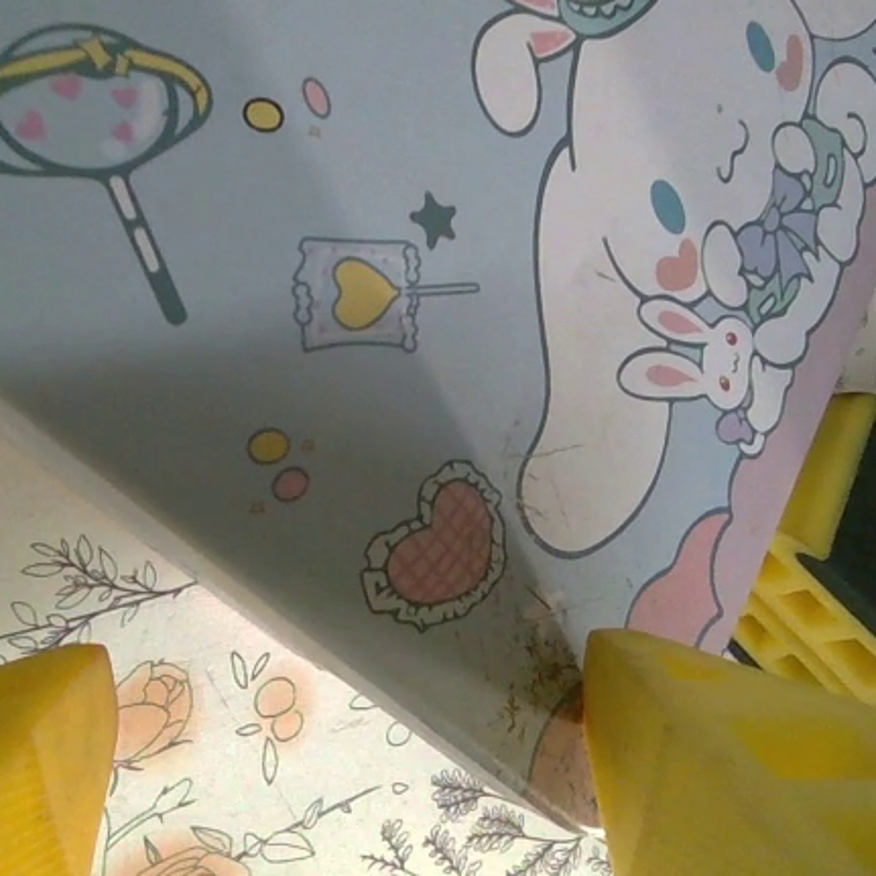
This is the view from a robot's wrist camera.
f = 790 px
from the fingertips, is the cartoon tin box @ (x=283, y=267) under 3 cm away nope
